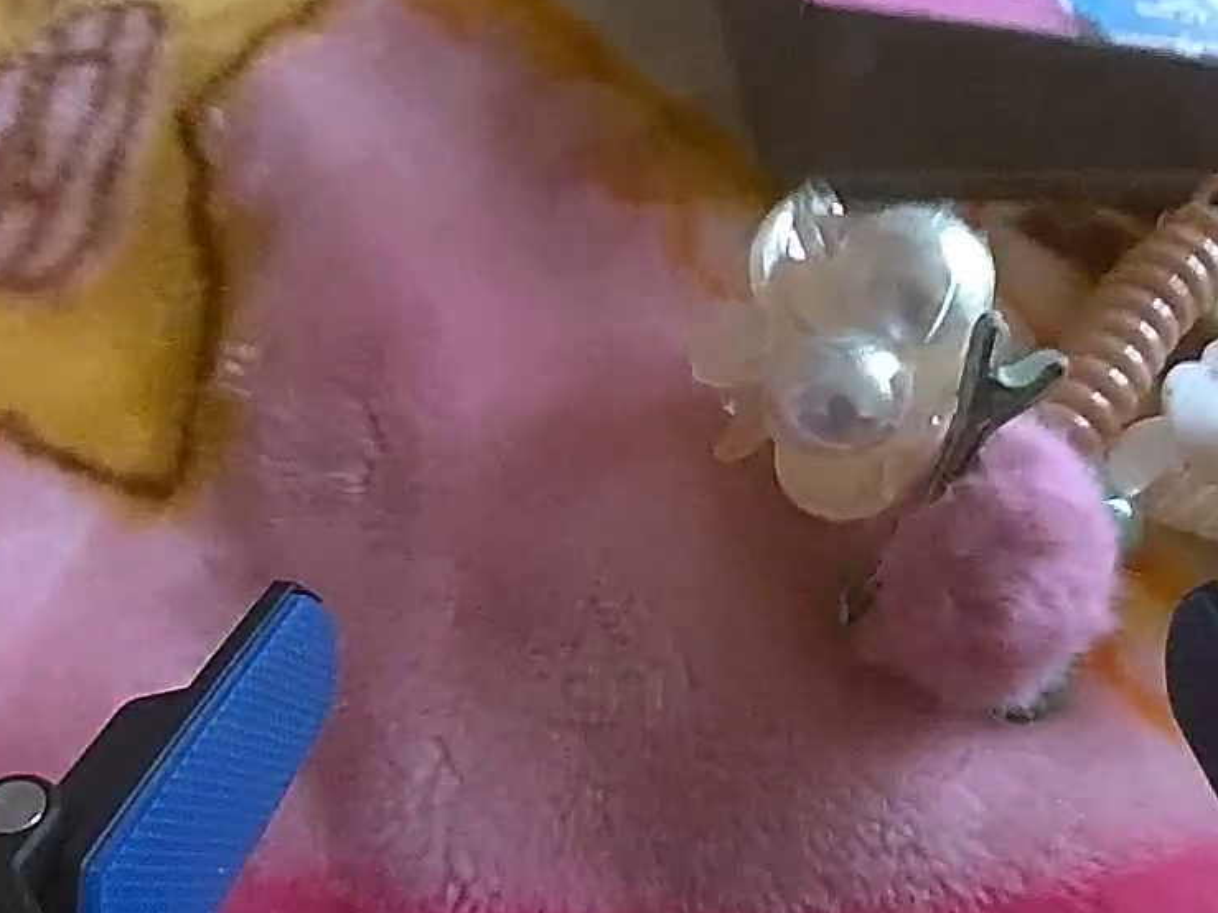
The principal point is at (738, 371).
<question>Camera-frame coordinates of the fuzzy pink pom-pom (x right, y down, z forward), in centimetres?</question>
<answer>[3.1, 3.2, 11.9]</answer>
